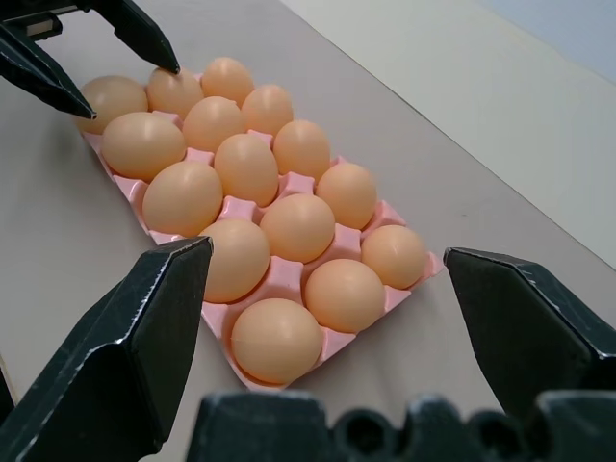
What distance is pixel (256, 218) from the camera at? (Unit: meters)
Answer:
Pixel (256, 218) sits about 0.216m away.
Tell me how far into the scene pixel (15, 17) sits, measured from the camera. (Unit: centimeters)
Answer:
Close to 20.4cm.
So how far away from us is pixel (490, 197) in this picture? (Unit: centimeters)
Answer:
Estimated at 31.6cm.
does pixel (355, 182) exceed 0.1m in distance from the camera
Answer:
Yes
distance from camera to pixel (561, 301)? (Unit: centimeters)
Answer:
Estimated at 6.5cm.
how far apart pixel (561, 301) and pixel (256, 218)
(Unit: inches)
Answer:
Estimated: 6.6in.
